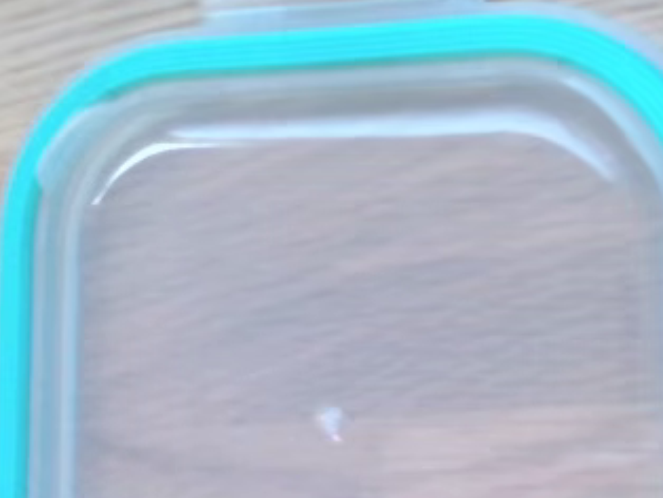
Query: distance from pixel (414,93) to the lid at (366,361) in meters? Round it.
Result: 0.04 metres.
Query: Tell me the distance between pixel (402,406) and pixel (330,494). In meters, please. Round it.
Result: 0.02 metres.
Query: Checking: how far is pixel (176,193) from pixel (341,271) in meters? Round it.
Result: 0.03 metres.
